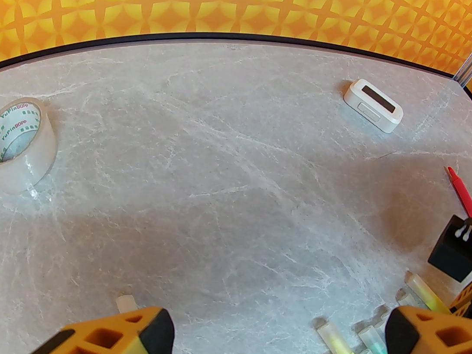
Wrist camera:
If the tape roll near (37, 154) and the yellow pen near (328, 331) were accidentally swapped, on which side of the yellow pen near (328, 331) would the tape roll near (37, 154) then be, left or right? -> Right.
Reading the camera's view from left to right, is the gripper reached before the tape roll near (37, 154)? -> No.
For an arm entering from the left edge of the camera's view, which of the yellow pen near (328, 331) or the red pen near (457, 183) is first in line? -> The yellow pen.
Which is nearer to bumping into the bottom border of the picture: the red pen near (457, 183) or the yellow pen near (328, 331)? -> The yellow pen.
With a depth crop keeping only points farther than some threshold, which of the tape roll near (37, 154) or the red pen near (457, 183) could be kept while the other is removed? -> The red pen.
